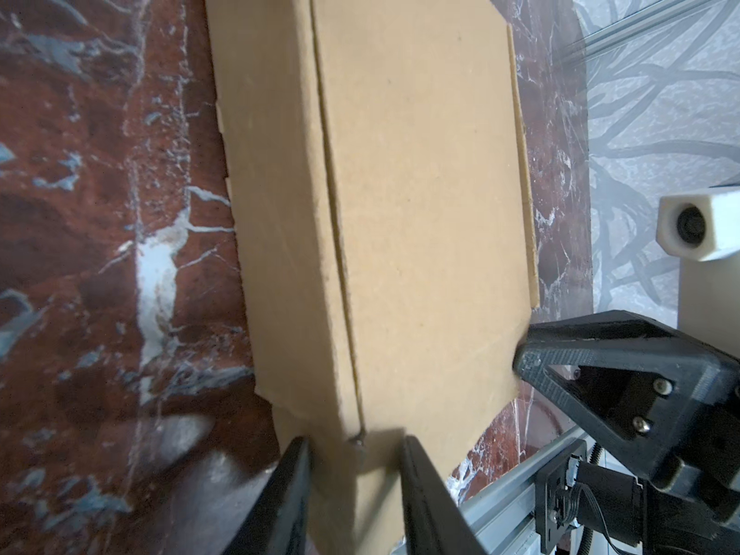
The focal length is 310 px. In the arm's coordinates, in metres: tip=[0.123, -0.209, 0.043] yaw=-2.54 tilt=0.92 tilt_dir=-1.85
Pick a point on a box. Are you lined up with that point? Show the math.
Box: pixel (417, 192)
Where the gripper would land, going straight down: (352, 456)
Error right in the image ≈ 0.017 m
Error up in the image ≈ 0.077 m
Image right, in the arm's axes = (cos(yaw), sin(yaw)) = (cos(-2.54), sin(-2.54)) = (-0.824, -0.566)
Image up, in the arm's axes = (-sin(yaw), cos(yaw)) = (0.566, -0.824)
Move = error right · image right + error up · image up = 0.017 · (-0.824, -0.566) + 0.077 · (0.566, -0.824) = (0.030, -0.073) m
Goal = tip + move = (0.123, -0.209) + (0.030, -0.073) = (0.153, -0.282) m
Distance to move = √(0.030² + (-0.073)²) = 0.079 m
Lined up (within 0.02 m)? 0.079 ≥ 0.02, so no
